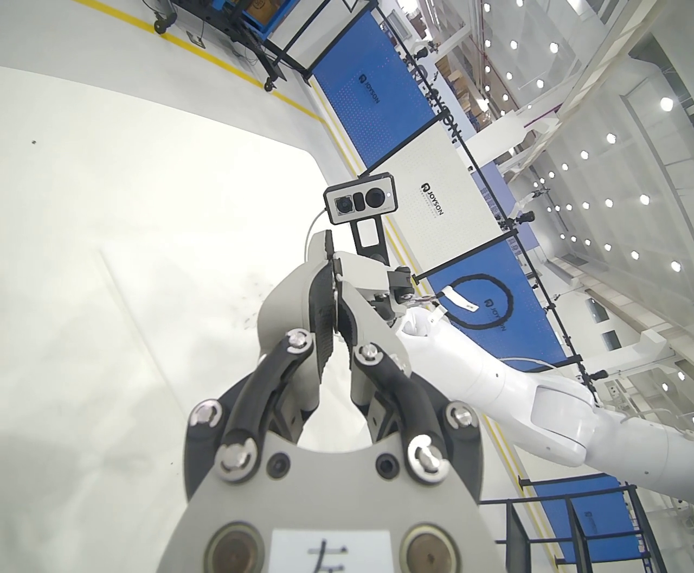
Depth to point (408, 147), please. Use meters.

2.79 meters

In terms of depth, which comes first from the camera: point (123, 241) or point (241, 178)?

point (123, 241)

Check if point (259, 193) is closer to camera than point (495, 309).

yes

